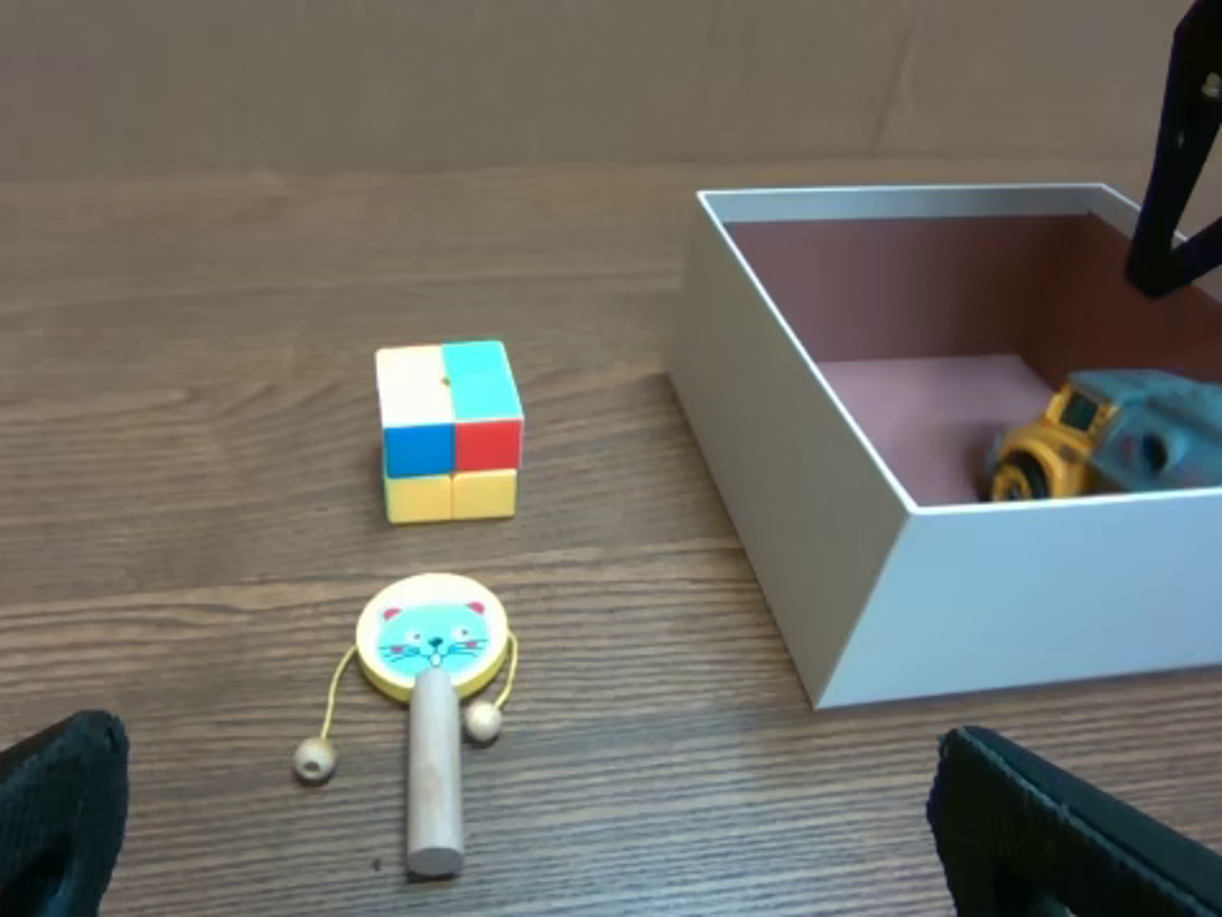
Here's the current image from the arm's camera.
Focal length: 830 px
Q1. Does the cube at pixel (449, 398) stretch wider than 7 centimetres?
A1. no

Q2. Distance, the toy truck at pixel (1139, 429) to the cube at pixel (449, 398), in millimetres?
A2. around 236 millimetres

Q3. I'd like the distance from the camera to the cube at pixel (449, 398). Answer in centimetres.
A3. around 29.8 centimetres

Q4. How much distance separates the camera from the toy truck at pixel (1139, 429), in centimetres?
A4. around 27.6 centimetres

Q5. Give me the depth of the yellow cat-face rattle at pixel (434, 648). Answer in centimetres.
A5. around 26.6 centimetres

